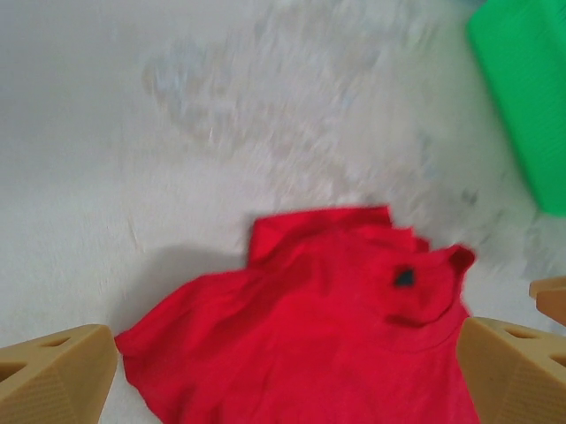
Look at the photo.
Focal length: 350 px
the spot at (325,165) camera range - 28.8cm
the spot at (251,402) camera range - 19.0cm
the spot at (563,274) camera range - 49.0cm
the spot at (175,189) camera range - 21.7cm
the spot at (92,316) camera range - 18.0cm
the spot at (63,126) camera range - 19.1cm
